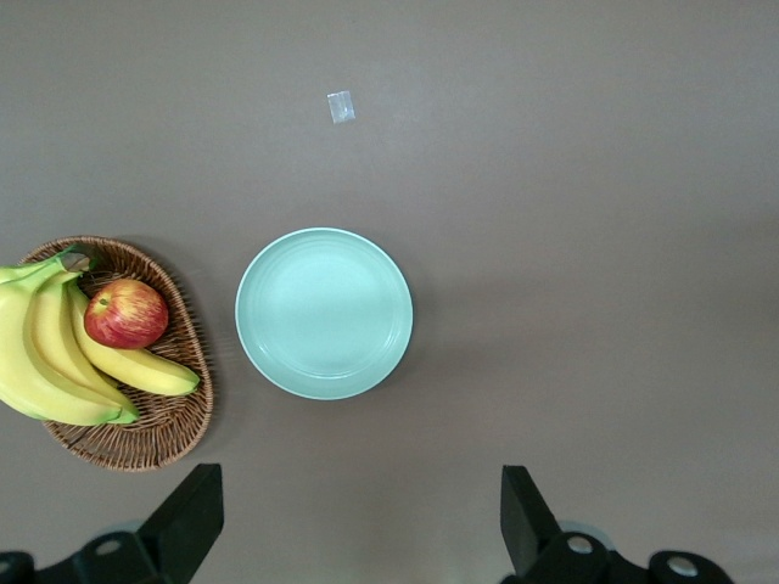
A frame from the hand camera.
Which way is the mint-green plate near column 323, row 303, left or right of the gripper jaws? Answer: left
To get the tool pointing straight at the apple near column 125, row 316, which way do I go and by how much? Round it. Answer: left: 0.26 m; up: 0.02 m
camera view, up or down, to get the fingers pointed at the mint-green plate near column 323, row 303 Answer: up
